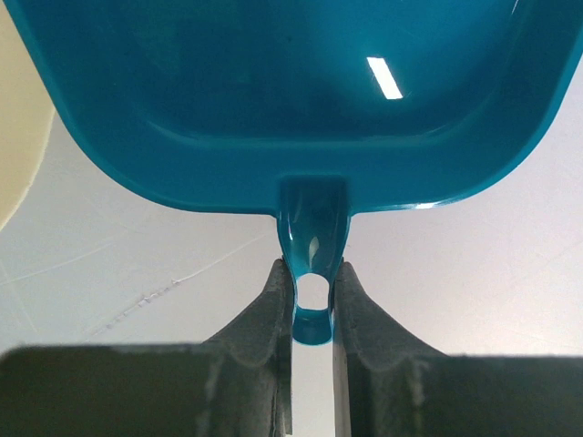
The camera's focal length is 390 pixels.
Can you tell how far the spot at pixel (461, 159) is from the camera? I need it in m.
Somewhere near 0.103 m.

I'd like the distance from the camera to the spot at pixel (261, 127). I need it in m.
That's 0.115 m.

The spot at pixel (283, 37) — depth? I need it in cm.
Roughly 10.4 cm from the viewpoint.

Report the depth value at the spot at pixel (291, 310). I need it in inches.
About 3.9 in.

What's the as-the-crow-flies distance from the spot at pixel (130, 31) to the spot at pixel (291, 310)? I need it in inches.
Somewhere around 3.2 in.

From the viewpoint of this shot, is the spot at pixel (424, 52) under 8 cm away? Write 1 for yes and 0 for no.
0

